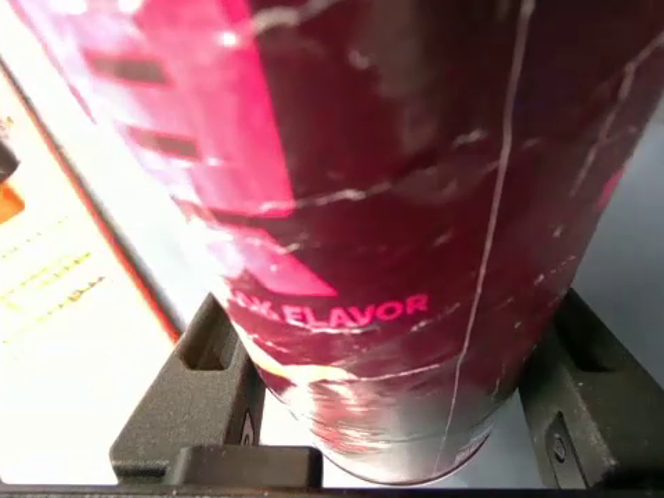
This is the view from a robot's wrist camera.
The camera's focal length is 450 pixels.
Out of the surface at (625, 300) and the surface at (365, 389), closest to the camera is the surface at (365, 389).
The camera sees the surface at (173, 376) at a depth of 86 millimetres.
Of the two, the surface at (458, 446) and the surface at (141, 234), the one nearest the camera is the surface at (458, 446).
